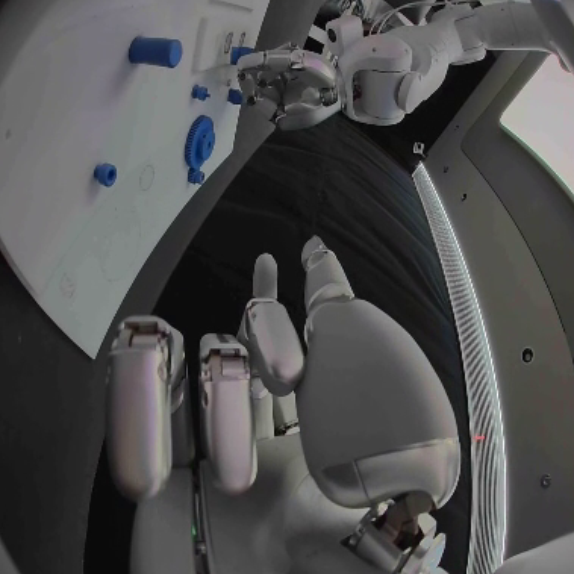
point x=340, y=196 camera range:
124 cm.
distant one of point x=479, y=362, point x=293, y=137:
Point x=293, y=137.
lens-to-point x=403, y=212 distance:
166 cm.
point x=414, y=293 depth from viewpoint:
112 cm.
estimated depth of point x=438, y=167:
214 cm.
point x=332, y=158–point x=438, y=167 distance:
187 cm.
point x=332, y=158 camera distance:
149 cm.
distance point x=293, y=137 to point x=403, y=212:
111 cm.
